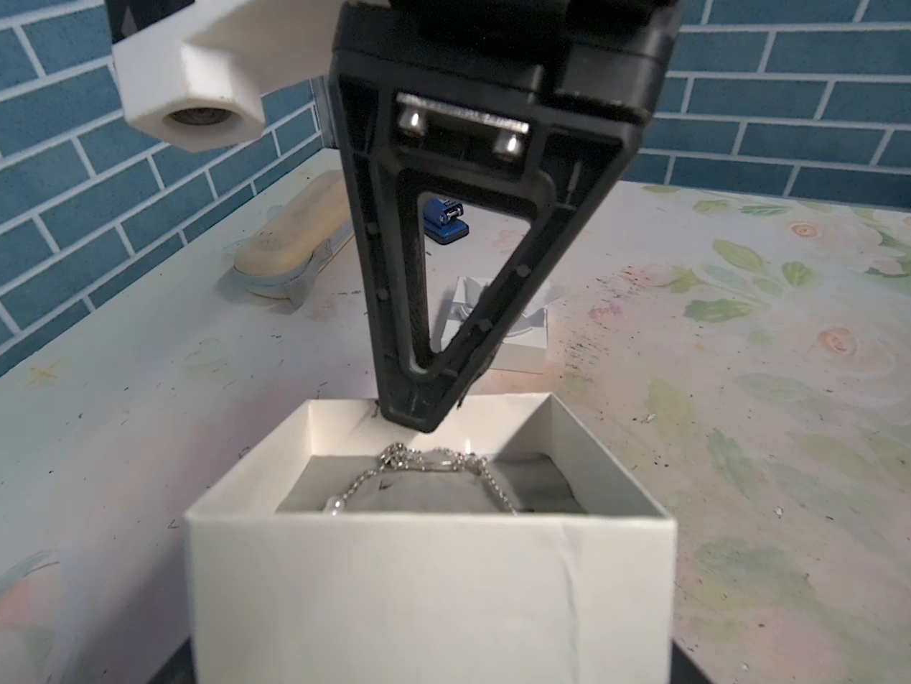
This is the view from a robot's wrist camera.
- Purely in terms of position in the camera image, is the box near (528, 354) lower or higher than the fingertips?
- In the camera image, the box near (528, 354) appears higher than the fingertips.
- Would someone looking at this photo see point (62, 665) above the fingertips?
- No.
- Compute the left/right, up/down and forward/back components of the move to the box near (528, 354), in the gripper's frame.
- Shift 3.0 inches to the right, 3.5 inches down and 9.5 inches forward.
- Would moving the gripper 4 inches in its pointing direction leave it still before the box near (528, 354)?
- yes
